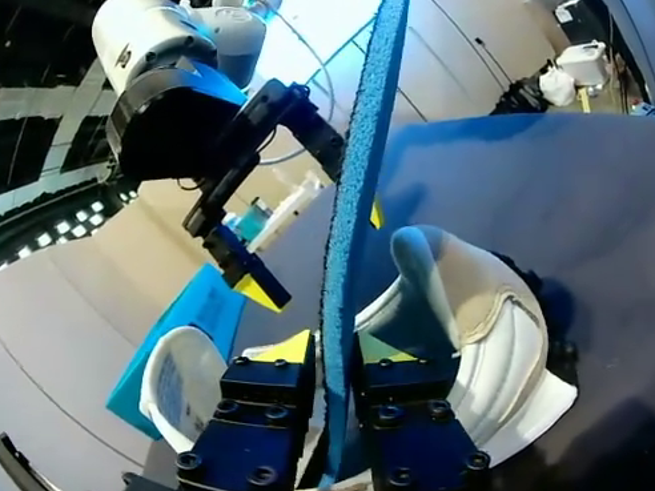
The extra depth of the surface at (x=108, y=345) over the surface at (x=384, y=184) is 81 centimetres.
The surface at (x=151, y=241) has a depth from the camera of 233 centimetres.
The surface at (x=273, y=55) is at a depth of 139 centimetres.
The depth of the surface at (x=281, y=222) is 187 centimetres.
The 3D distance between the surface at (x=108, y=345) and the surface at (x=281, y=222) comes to 149 centimetres.
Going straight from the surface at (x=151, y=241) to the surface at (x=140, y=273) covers 39 centimetres.
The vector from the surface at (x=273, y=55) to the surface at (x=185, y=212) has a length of 173 centimetres.
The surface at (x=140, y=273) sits 207 centimetres from the camera.
